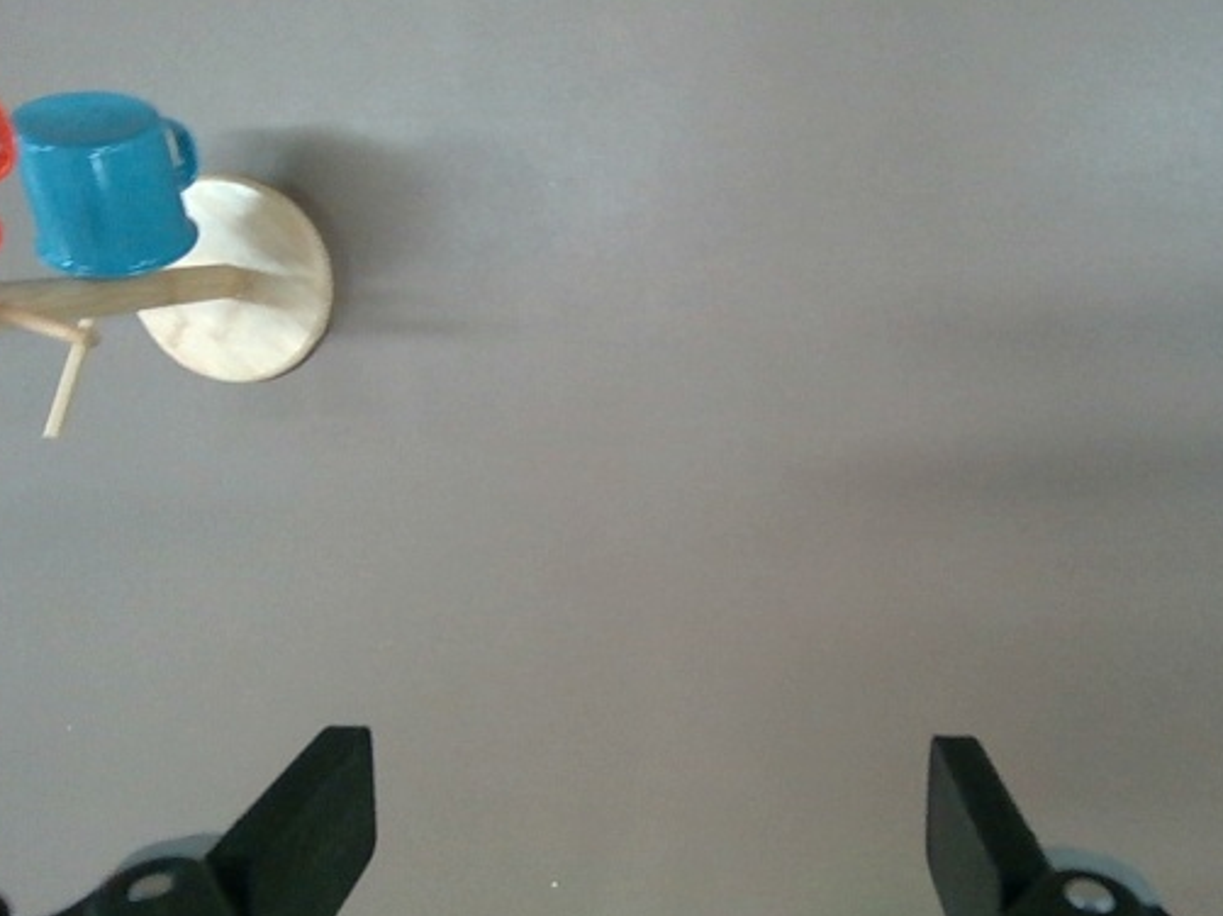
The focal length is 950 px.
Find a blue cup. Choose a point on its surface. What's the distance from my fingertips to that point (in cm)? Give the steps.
Where the fingertips would meet: at (652, 788), depth ~ 16.4 cm
Blue cup: at (105, 164), depth ~ 44.1 cm
Forward = object depth - fingertip depth = 44.1 - 16.4 = 27.7 cm
Right of the fingertips ~ -27.5 cm
Down from the fingertips ~ -18.8 cm
Straight-line distance = sqrt(forward**2 + right**2 + down**2) = sqrt(27.7**2 + (-27.5)**2 + (-18.8)**2) = 43.3 cm
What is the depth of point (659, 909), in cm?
69.7
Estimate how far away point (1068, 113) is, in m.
0.564
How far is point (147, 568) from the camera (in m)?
0.657
